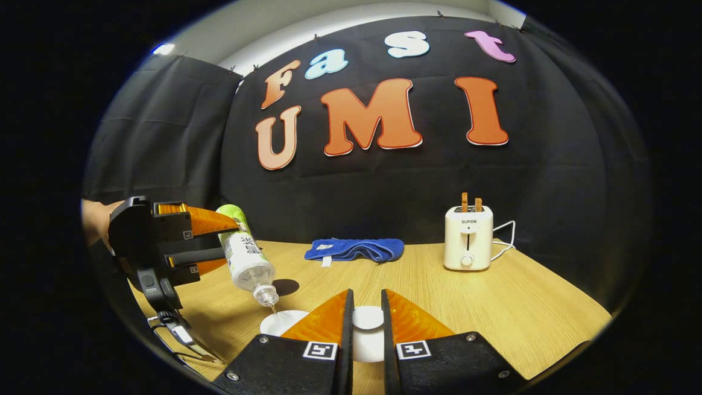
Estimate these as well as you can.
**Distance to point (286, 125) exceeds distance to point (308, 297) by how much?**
34.7 cm

